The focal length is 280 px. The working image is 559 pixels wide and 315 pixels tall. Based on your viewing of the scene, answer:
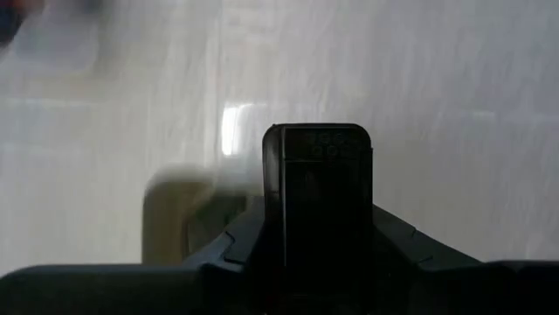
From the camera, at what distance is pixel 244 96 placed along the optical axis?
251 millimetres

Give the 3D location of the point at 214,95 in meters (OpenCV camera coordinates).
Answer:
(-0.060, -0.057, 0.252)

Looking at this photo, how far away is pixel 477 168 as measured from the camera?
9.80 inches

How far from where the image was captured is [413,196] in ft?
0.828

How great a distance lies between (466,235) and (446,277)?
253 mm

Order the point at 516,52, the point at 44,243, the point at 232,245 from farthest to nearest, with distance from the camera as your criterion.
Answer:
the point at 44,243
the point at 516,52
the point at 232,245

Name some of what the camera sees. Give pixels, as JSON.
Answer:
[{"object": "tin", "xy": [167, 220]}]

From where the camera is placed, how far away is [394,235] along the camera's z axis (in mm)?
71

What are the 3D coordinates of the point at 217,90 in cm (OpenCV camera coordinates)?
(-5.7, -6.2, 25.1)

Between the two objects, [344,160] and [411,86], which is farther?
[411,86]

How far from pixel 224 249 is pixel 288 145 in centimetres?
3.4

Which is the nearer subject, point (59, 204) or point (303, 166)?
point (303, 166)

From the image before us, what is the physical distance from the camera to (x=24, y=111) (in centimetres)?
25.9

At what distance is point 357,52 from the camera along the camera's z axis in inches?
9.63

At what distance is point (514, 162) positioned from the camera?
247 millimetres

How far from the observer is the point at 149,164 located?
0.848ft

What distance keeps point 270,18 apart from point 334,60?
6.6cm

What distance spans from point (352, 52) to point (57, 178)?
0.295m
